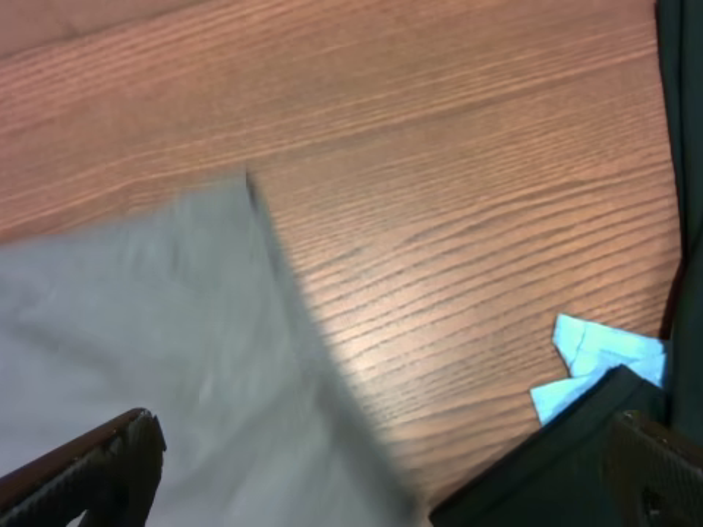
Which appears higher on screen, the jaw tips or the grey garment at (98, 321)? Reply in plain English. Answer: The grey garment at (98, 321) is higher in the frame.
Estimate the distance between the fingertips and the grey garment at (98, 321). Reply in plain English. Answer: Straight-line range from the fingertips to the grey garment at (98, 321): 30.5 cm.
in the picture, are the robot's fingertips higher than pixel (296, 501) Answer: Yes.
